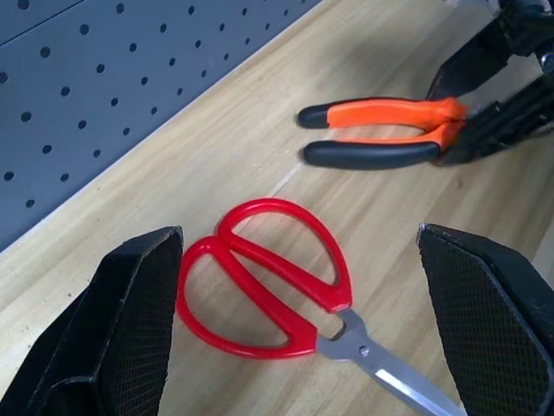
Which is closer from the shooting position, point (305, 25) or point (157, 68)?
point (157, 68)

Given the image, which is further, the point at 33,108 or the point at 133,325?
the point at 33,108

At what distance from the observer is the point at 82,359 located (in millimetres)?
61

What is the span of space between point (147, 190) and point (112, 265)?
201 mm

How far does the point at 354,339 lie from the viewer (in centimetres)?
21.4

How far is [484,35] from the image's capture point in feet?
0.860

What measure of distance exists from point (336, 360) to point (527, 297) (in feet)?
0.498

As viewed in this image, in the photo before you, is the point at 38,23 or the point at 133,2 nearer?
the point at 38,23

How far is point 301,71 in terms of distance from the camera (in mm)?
336

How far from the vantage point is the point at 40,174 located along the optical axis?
0.244m

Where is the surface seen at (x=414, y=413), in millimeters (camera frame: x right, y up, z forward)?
(60, -90, 198)

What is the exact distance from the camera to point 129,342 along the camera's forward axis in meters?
0.070

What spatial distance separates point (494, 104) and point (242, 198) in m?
0.148

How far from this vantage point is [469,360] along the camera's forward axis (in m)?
0.082

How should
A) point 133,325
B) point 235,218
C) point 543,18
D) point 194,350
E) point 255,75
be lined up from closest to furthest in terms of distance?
point 133,325 < point 543,18 < point 194,350 < point 235,218 < point 255,75

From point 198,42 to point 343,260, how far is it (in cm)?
17.3

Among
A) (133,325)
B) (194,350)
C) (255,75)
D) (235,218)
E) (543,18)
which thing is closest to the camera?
(133,325)

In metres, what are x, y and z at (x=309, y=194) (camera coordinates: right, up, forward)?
(0.019, 0.008, 0.268)

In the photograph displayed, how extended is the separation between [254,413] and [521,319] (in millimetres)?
157

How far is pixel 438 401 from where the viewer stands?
0.199 m

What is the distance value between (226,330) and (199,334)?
0.014 meters

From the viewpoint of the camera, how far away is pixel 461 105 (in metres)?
0.284

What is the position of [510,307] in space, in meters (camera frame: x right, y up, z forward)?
(0.036, -0.015, 0.070)
